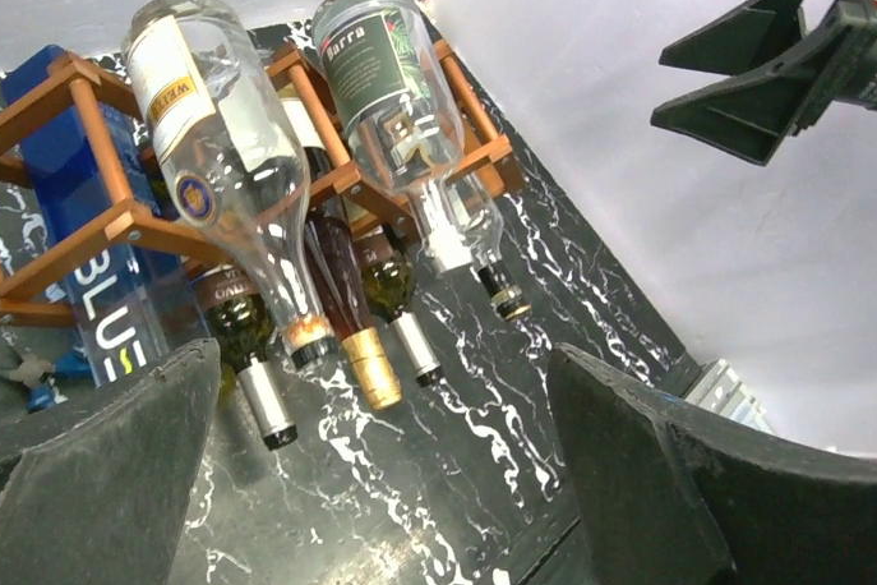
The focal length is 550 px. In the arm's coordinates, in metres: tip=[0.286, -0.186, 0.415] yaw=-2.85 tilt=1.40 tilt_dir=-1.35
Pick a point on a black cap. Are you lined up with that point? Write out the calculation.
Black cap: pixel (322, 348)
Going straight down, the gripper lands at: (197, 516)
Gap right in the image ≈ 0.030 m
Gap up in the image ≈ 0.068 m
Image right, in the arm's axes = (cos(yaw), sin(yaw)) = (cos(-2.85), sin(-2.85)) = (-0.958, -0.287)
Image up, in the arm's axes = (-sin(yaw), cos(yaw)) = (0.287, -0.958)
Move = gap right * image right + gap up * image up = 0.030 * (-0.958, -0.287) + 0.068 * (0.287, -0.958) = (-0.009, -0.074) m
New position = tip + move = (0.286, -0.186) + (-0.009, -0.074) = (0.277, -0.260) m
Distance to move = sqrt((-0.009)^2 + (-0.074)^2) = 0.075 m
Lined up (within 0.02 m)? 0.075 >= 0.02, so no
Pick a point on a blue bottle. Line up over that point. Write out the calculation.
Blue bottle: pixel (130, 294)
Going straight down, the gripper lands at: (197, 516)
Gap right in the image ≈ -0.081 m
Gap up in the image ≈ 0.111 m
Image right, in the arm's axes = (cos(yaw), sin(yaw)) = (cos(-2.85), sin(-2.85)) = (-0.958, -0.287)
Image up, in the arm's axes = (-sin(yaw), cos(yaw)) = (0.287, -0.958)
Move = gap right * image right + gap up * image up = -0.081 * (-0.958, -0.287) + 0.111 * (0.287, -0.958) = (0.109, -0.083) m
New position = tip + move = (0.286, -0.186) + (0.109, -0.083) = (0.395, -0.269) m
Distance to move = sqrt(0.109^2 + (-0.083)^2) = 0.137 m
Lined up already (within 0.02 m)? 0.137 >= 0.02, so no
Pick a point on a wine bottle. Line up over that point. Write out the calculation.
Wine bottle: pixel (329, 242)
Going straight down, the gripper lands at: (197, 516)
Gap right in the image ≈ 0.052 m
Gap up in the image ≈ 0.194 m
Image right, in the arm's axes = (cos(yaw), sin(yaw)) = (cos(-2.85), sin(-2.85)) = (-0.958, -0.287)
Image up, in the arm's axes = (-sin(yaw), cos(yaw)) = (0.287, -0.958)
Move = gap right * image right + gap up * image up = 0.052 * (-0.958, -0.287) + 0.194 * (0.287, -0.958) = (0.006, -0.201) m
New position = tip + move = (0.286, -0.186) + (0.006, -0.201) = (0.292, -0.387) m
Distance to move = sqrt(0.006^2 + (-0.201)^2) = 0.201 m
Lined up already (within 0.02 m)? 0.201 >= 0.02, so no
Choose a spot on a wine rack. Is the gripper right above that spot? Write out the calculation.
Wine rack: pixel (78, 86)
Going straight down, the gripper lands at: (197, 516)
Gap right in the image ≈ -0.137 m
Gap up in the image ≈ 0.219 m
Image right, in the arm's axes = (cos(yaw), sin(yaw)) = (cos(-2.85), sin(-2.85)) = (-0.958, -0.287)
Image up, in the arm's axes = (-sin(yaw), cos(yaw)) = (0.287, -0.958)
Move = gap right * image right + gap up * image up = -0.137 * (-0.958, -0.287) + 0.219 * (0.287, -0.958) = (0.194, -0.170) m
New position = tip + move = (0.286, -0.186) + (0.194, -0.170) = (0.480, -0.356) m
Distance to move = sqrt(0.194^2 + (-0.170)^2) = 0.258 m
Lined up (within 0.02 m)? 0.258 >= 0.02, so no
